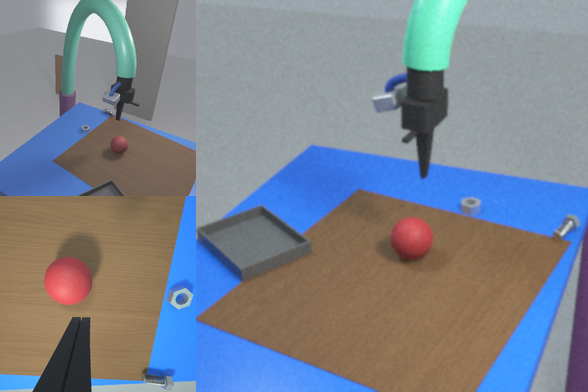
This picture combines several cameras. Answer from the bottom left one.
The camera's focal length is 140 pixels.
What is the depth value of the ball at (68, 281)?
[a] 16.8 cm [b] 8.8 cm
[a] 16.8 cm
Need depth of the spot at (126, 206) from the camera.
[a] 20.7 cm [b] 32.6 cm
[a] 20.7 cm
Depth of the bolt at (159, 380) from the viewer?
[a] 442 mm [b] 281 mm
[b] 281 mm
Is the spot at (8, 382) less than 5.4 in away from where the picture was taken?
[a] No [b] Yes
[a] No
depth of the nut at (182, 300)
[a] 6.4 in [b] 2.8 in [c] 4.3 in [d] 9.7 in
[d] 9.7 in
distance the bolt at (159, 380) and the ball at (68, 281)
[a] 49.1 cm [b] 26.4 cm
[b] 26.4 cm
